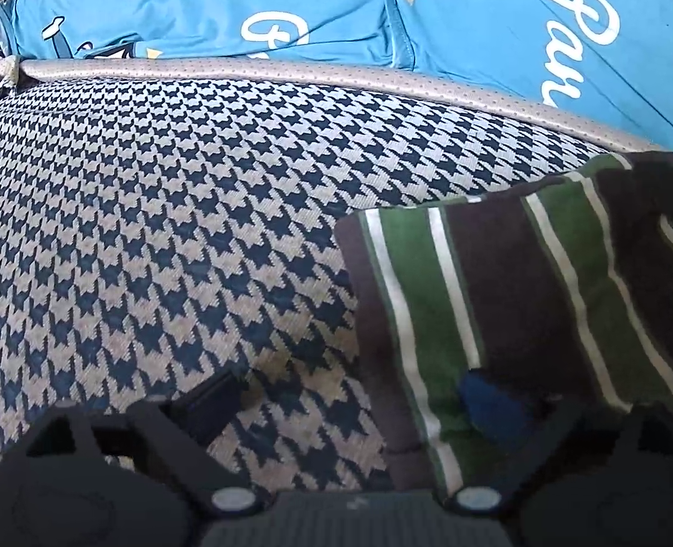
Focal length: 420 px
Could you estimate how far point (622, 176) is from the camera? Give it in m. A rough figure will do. 0.16 meters
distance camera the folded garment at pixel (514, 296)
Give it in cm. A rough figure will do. 15 centimeters
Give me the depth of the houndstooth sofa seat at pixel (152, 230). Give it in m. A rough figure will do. 0.23 meters
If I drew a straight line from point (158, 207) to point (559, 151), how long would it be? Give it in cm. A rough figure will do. 29 centimeters
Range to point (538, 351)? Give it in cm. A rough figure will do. 14 centimeters
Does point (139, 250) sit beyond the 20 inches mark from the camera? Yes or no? no
